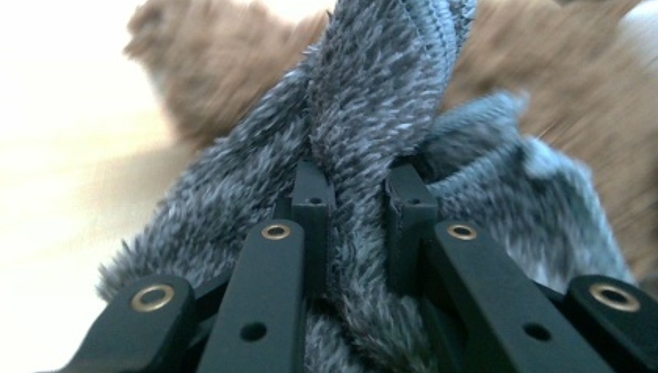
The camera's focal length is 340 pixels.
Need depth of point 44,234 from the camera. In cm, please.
13.8
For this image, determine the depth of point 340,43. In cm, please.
9.5
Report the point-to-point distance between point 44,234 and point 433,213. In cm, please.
15.3
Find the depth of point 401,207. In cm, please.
8.2
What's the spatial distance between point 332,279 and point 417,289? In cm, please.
2.2
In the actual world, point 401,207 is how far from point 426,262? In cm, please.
1.4
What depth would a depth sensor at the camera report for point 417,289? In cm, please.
8.5
